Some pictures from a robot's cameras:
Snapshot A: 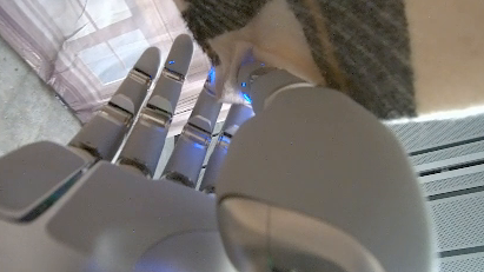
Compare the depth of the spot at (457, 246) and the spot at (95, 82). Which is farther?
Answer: spot at (457, 246)
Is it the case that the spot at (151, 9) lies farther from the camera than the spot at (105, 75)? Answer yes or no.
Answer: no
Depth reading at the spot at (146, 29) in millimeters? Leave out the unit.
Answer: 556
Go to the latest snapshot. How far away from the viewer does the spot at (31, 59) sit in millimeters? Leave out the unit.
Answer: 559
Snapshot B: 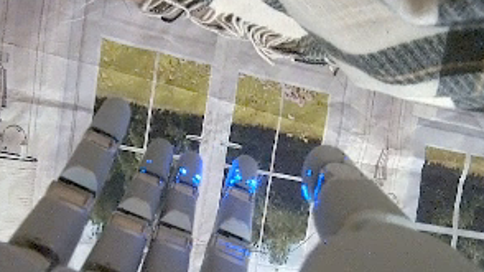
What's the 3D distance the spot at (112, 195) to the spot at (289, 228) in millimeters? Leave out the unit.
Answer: 273
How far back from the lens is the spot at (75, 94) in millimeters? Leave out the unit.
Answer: 480
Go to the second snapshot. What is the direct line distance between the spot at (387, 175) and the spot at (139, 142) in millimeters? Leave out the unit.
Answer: 405
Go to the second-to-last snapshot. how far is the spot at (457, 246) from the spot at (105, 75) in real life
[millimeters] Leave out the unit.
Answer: 1500
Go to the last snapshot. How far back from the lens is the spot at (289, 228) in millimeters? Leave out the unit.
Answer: 573
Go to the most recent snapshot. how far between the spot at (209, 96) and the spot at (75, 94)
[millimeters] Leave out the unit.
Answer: 187
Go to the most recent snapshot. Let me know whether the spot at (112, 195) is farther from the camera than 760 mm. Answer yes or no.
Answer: no
